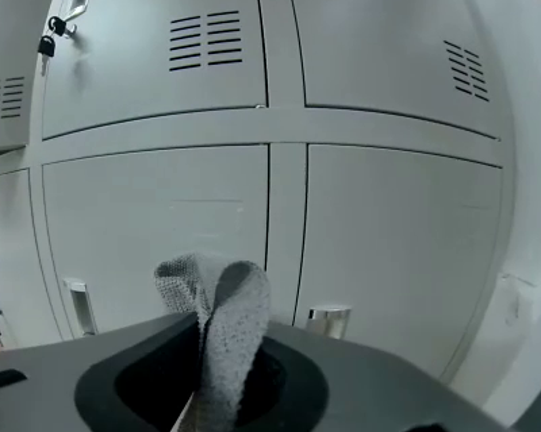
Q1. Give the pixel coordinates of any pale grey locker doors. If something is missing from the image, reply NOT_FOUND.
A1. x=379, y=238

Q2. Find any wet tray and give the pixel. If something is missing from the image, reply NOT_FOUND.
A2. NOT_FOUND

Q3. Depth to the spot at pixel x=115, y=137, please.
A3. 5.8 inches.

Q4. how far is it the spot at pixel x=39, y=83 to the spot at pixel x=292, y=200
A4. 13.1 inches.

